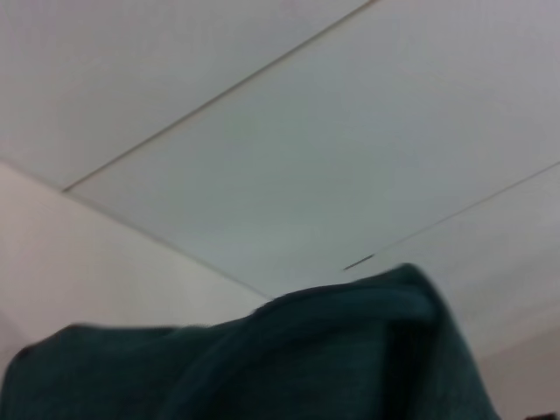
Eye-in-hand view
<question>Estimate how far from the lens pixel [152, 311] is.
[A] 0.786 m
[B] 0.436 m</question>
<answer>[B]</answer>
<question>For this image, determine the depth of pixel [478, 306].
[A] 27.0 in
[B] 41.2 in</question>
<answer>[B]</answer>
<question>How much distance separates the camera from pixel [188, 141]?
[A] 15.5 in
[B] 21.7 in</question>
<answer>[A]</answer>
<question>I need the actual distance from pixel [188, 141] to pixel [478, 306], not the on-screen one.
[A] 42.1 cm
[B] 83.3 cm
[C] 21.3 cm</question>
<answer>[B]</answer>
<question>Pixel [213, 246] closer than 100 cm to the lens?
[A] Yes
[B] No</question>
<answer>[A]</answer>
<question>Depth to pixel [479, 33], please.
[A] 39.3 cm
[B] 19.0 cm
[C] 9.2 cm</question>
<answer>[A]</answer>
